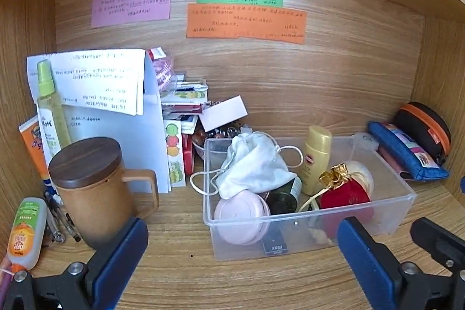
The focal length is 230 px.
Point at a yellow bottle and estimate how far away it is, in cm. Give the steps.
Location: (316, 155)
Edges: (305, 159), (328, 163)
Size in pixels = √((328 - 305)² + (163 - 159)²) = 23 px
True size ≈ 3.3 cm
Distance from the camera = focal length · true size / size in pixels = 230 · 3.3 / 23 = 33.0 cm
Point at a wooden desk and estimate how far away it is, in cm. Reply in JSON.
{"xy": [243, 305], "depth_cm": 19.5}
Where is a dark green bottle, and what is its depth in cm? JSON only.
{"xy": [284, 198], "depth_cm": 28.3}
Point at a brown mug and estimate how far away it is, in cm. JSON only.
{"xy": [96, 196], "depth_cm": 19.0}
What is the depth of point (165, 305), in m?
0.19
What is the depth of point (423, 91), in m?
0.41
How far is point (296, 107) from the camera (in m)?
0.44
